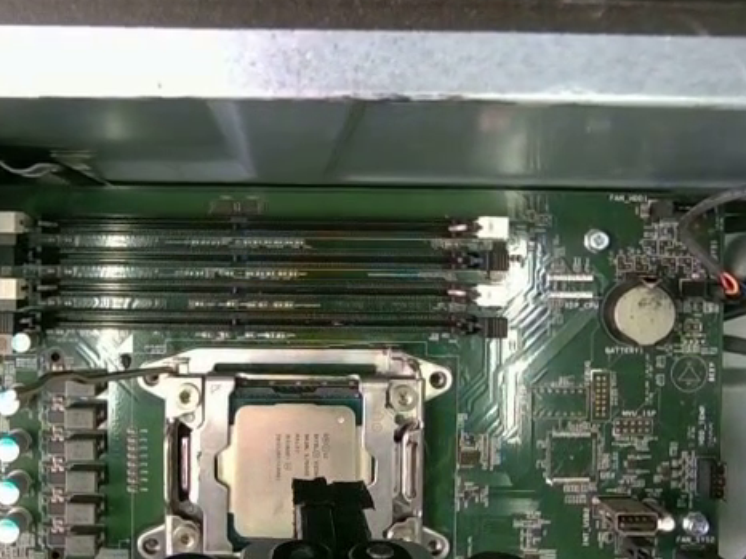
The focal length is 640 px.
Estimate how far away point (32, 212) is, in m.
0.207
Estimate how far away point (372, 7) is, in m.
0.059
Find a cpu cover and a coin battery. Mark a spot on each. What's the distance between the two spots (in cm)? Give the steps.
Cpu cover: pixel (192, 449), depth ≈ 20.2 cm
Coin battery: pixel (644, 311), depth ≈ 20.3 cm
Difference across the image ≈ 15.2 cm
Depth difference = 20.3 − 20.2 = 0.1 cm
Straight-line distance = √(difference across the image² + depth difference²) = √(15.2² + 0.1²) = 15.2 cm
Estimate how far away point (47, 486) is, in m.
0.208
